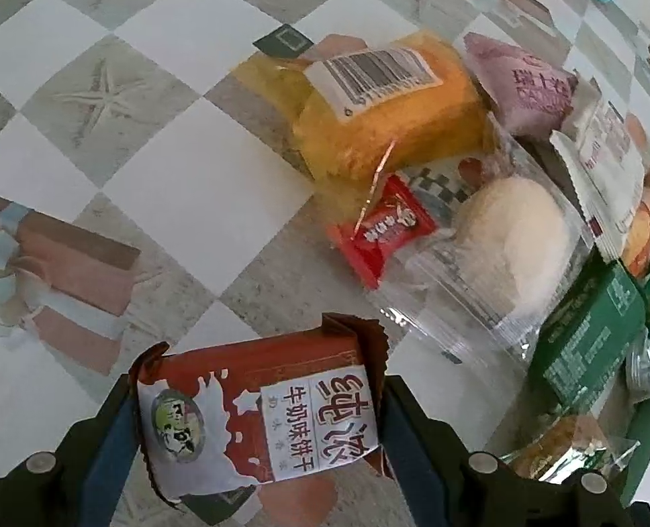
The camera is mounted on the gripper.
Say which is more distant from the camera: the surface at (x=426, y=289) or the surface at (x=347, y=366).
The surface at (x=426, y=289)
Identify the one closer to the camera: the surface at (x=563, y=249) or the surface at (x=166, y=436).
The surface at (x=166, y=436)
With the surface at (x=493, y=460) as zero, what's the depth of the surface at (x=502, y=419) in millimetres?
~95 millimetres
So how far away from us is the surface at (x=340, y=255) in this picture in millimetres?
~167 millimetres
